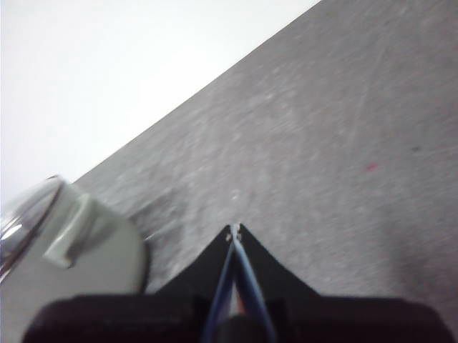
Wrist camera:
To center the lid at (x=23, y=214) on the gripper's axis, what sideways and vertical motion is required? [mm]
281 mm to the left, 138 mm down
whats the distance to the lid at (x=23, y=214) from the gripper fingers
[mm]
411 mm
